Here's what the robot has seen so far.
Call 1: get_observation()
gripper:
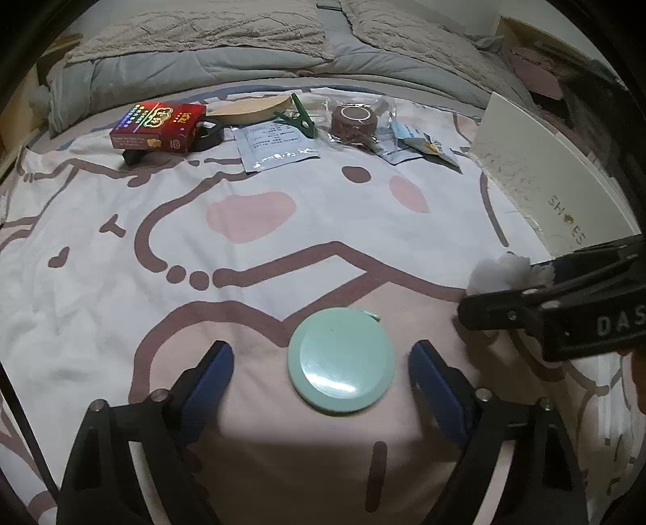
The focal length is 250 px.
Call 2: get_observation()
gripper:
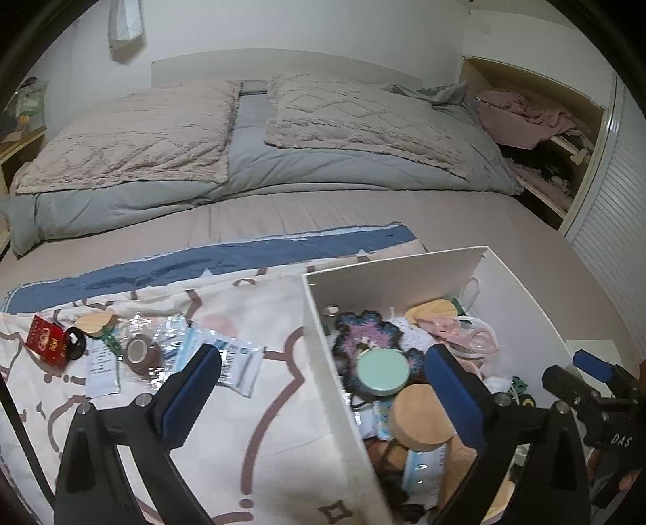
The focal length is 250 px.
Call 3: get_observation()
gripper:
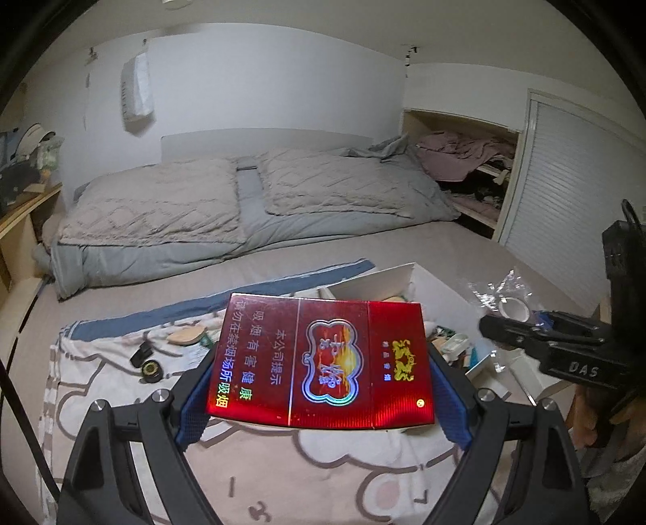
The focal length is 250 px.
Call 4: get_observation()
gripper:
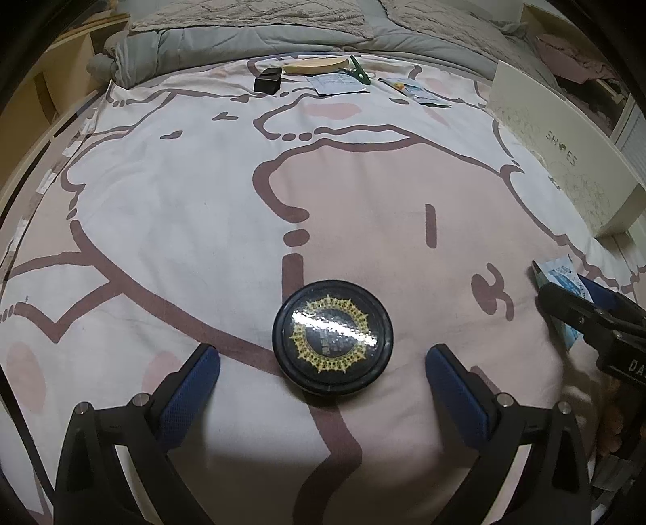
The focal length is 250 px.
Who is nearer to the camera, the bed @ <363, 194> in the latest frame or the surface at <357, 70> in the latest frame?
bed @ <363, 194> in the latest frame
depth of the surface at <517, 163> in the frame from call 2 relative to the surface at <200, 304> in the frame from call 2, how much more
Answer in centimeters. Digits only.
48.1
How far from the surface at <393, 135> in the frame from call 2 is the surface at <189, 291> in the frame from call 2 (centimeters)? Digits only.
65.5
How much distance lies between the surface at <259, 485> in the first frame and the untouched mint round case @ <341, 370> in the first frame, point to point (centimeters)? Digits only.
6.5
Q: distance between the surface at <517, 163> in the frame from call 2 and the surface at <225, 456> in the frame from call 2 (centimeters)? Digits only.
134.5
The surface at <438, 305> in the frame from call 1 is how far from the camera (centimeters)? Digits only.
13.4
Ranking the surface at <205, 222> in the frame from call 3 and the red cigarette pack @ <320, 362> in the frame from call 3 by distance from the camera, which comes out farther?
surface at <205, 222> in the frame from call 3
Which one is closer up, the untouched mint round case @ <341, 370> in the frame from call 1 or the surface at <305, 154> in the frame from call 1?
untouched mint round case @ <341, 370> in the frame from call 1
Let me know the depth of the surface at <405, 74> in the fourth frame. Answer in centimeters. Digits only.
29.0
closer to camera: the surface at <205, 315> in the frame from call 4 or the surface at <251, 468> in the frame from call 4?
surface at <251, 468> in the frame from call 4
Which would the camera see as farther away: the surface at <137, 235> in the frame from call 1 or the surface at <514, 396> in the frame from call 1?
surface at <137, 235> in the frame from call 1
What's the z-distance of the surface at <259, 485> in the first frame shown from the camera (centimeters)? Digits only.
7.5
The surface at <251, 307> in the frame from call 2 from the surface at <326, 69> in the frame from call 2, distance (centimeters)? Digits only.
92.8
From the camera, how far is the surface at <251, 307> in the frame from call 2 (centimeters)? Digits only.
30.7
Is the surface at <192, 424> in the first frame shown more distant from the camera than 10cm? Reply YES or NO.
NO
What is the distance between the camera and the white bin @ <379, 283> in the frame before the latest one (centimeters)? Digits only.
57.6
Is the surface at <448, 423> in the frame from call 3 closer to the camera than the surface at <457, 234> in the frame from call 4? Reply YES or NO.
YES
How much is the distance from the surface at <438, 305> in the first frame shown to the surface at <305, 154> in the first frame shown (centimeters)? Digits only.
16.2
